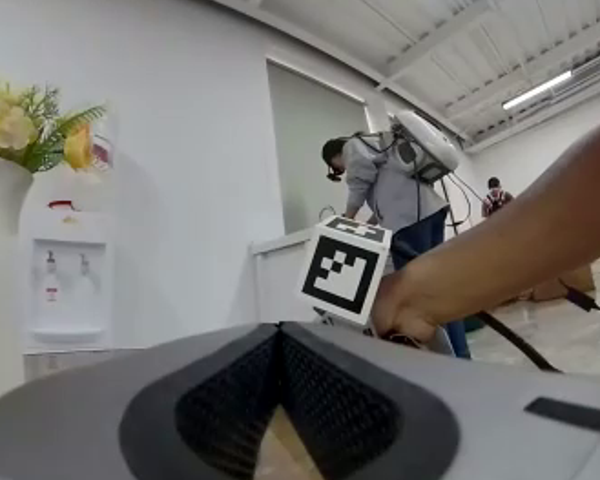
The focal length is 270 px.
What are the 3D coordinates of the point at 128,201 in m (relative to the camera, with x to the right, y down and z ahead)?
(-0.822, -0.159, 1.173)

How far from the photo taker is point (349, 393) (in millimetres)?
73

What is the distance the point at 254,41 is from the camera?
1.956m

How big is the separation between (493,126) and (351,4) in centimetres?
425.9

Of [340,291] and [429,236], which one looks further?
[429,236]

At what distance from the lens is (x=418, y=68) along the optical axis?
2.989 metres

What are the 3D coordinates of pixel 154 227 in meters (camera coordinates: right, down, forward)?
(-0.707, -0.043, 1.242)

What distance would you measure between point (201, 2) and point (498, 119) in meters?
5.442

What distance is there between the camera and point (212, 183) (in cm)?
149.4

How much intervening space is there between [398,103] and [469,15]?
1.507 meters

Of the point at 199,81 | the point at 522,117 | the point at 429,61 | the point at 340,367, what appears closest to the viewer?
the point at 340,367

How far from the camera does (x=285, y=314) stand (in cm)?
136.9

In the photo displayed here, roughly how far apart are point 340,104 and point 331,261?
2.851 meters

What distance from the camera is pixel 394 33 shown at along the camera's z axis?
2.389 m

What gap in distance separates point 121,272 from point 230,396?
1.296 m

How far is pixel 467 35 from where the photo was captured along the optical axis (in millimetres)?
2427

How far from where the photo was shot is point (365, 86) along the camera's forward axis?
300.0 centimetres

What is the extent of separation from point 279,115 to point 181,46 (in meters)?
0.919

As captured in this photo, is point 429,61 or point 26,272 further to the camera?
point 429,61

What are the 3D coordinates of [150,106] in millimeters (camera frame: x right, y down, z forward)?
(-852, -733, 1303)

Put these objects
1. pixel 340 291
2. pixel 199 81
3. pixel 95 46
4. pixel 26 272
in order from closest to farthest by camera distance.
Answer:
pixel 340 291 → pixel 26 272 → pixel 95 46 → pixel 199 81

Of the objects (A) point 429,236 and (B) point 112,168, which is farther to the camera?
(A) point 429,236

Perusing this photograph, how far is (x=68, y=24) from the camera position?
0.989 meters
